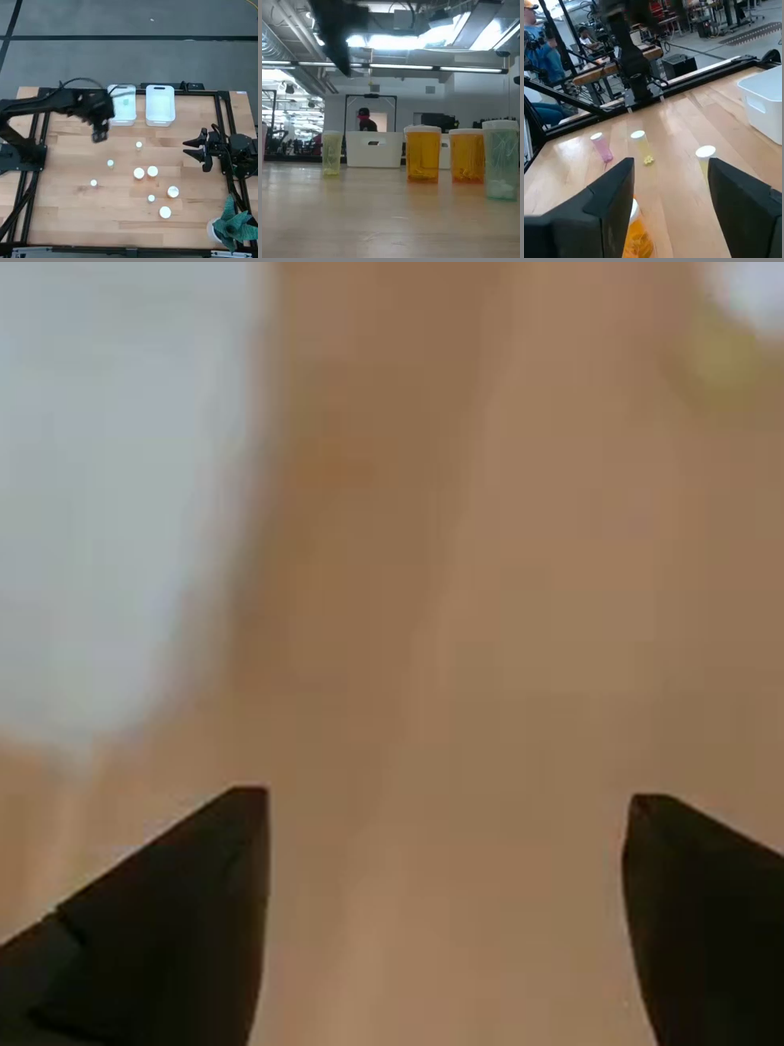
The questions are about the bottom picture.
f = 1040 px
(1) In this image, which is closer: the spot at pixel column 673, row 955 or the spot at pixel column 298, row 515?
Solution: The spot at pixel column 673, row 955.
(2) Next: the spot at pixel column 629, row 617 or the spot at pixel column 215, row 447, which is closer to the camera?
Solution: The spot at pixel column 215, row 447.
(3) Depth estimate for the spot at pixel column 199, row 655, please.
Solution: 310 mm.
(4) What's the camera's distance to the spot at pixel column 55, row 844?
Solution: 309 mm.
